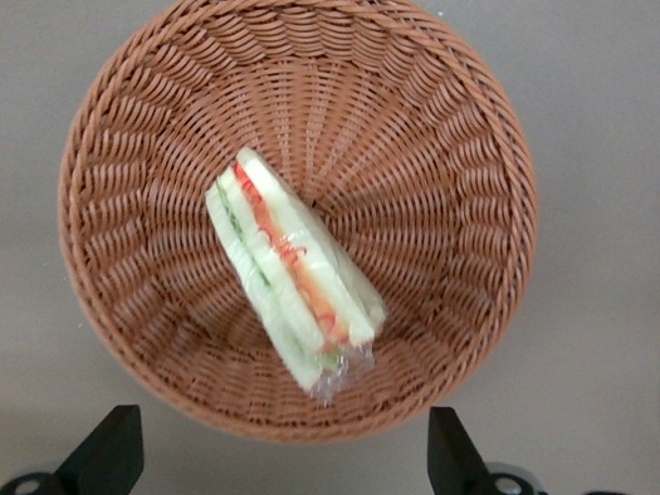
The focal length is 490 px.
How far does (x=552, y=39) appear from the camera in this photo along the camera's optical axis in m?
0.32

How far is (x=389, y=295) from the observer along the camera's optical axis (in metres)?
0.35

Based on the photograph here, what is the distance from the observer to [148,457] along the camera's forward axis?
0.40 metres

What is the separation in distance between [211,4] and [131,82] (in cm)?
6.4

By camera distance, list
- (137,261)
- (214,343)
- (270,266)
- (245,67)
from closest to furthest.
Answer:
(270,266)
(245,67)
(137,261)
(214,343)

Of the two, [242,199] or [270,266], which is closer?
[270,266]

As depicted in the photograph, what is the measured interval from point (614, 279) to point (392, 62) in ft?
0.75

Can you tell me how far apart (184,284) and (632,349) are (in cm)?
34.5

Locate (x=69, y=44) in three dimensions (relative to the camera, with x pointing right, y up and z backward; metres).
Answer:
(-0.172, 0.134, -0.322)

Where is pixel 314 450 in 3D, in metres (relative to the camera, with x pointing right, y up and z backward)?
(-0.013, -0.169, -0.400)

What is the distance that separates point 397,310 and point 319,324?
4.81 inches

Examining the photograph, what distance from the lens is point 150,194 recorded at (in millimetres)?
335

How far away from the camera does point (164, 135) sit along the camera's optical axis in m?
0.33

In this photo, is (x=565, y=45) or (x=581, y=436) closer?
(x=565, y=45)

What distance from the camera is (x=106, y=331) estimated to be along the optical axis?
1.043 ft

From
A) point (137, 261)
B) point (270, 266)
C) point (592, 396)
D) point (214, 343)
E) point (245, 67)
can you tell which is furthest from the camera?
point (592, 396)

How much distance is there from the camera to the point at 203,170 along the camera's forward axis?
12.87 inches

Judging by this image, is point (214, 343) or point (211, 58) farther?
point (214, 343)

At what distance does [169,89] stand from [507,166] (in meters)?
0.21

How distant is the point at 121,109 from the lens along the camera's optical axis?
0.29 metres

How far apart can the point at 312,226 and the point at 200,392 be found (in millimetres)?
151

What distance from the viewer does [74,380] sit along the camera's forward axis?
38.5cm

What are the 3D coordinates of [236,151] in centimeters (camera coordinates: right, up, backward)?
(-6.1, 6.3, -32.2)
